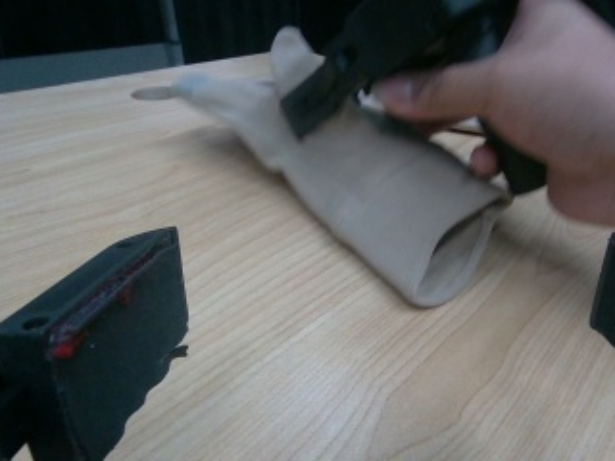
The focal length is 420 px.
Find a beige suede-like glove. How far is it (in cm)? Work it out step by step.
Pixel: (398, 200)
Edges: (305, 202), (381, 115)
Apparent span = √((381 - 305)² + (202 - 115)²) = 116 px
True span ≈ 6.4 cm
Distance from the camera = focal length · true span / apparent span = 420 · 6.4 / 116 = 23.2 cm
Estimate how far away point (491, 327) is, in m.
0.177
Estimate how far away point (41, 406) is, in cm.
5.6
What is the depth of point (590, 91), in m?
0.149
